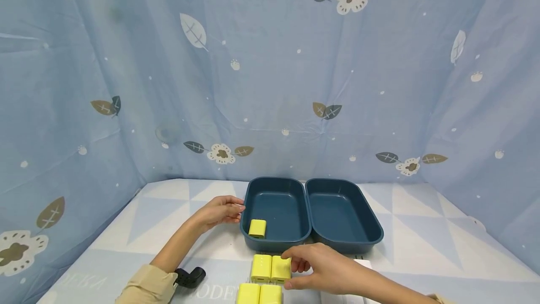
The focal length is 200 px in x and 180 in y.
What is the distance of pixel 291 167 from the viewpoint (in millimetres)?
676

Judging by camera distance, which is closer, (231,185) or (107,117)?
(107,117)

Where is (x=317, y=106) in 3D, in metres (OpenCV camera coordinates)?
(0.126, -0.141, 0.548)

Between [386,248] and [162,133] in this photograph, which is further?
[162,133]

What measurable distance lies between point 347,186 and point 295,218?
0.205 meters

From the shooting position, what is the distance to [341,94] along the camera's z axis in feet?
1.741

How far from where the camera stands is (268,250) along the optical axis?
1.502ft

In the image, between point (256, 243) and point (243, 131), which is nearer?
point (256, 243)

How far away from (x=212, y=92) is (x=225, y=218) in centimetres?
36.3

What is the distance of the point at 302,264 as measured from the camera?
0.379 m

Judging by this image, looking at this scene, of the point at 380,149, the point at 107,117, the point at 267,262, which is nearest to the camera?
the point at 267,262

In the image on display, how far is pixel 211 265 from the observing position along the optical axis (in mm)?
432

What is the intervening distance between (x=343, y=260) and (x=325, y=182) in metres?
0.362

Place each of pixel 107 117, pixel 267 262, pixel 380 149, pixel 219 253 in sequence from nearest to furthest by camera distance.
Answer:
pixel 267 262 → pixel 219 253 → pixel 107 117 → pixel 380 149

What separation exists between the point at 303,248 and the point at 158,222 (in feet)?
1.276

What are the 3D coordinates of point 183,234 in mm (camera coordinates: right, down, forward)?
(-168, 171, 375)

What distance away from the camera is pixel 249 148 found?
0.631m

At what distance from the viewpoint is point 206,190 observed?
0.650 m

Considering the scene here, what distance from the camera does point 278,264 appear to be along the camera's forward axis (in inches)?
16.17

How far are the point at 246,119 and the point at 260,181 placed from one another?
215mm

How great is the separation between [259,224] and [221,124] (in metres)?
0.323

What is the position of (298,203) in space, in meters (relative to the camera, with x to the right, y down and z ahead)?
(0.080, 0.167, 0.593)

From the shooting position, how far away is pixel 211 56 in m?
0.478
